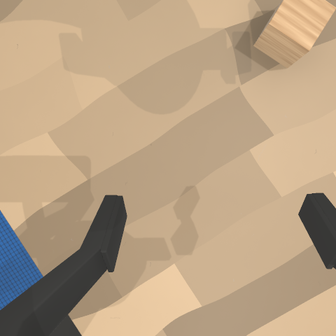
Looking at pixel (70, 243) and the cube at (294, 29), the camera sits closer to the cube at (294, 29).
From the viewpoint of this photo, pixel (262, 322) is twenty-two centimetres away.
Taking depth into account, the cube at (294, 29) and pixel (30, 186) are twenty-five centimetres apart.
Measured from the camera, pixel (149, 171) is twenty-one centimetres away.
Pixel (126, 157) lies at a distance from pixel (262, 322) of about twenty centimetres.
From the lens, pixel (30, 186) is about twenty-two centimetres away.
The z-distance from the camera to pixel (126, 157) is twenty-one centimetres.
